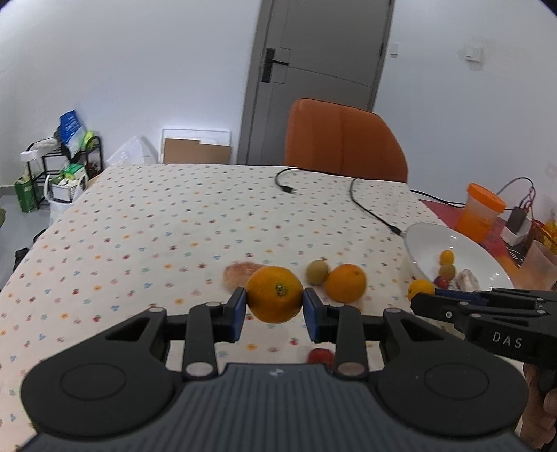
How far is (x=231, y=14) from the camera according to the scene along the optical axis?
1.161 meters

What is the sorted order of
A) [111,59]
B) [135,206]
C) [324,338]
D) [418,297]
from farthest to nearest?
[111,59], [135,206], [418,297], [324,338]

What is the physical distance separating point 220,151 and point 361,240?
1.436 meters

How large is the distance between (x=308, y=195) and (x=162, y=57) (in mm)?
1513

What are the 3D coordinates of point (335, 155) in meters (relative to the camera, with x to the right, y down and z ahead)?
(0.170, -0.220, 0.712)

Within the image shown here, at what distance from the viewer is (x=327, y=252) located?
32.4cm

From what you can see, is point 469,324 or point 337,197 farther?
point 337,197

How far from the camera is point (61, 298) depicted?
18.5 cm

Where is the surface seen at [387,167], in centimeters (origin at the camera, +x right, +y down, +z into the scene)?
(36.3, -21.2, 76.9)

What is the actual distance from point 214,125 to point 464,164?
4.822 ft

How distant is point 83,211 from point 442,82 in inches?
58.39

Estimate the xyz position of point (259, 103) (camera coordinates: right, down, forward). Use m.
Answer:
(-0.105, -0.830, 1.524)

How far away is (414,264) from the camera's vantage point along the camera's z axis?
0.269 m

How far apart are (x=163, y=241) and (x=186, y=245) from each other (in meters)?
0.029

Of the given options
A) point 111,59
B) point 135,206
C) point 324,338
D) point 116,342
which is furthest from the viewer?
point 111,59

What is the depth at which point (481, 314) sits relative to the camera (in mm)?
114

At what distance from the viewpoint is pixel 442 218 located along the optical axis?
0.512 metres

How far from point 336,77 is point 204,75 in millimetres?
861

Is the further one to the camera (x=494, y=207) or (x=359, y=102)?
(x=359, y=102)

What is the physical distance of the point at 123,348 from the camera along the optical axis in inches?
2.40

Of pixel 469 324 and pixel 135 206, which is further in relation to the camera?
pixel 135 206

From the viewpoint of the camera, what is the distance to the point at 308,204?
428 mm

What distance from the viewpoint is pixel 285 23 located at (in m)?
1.229
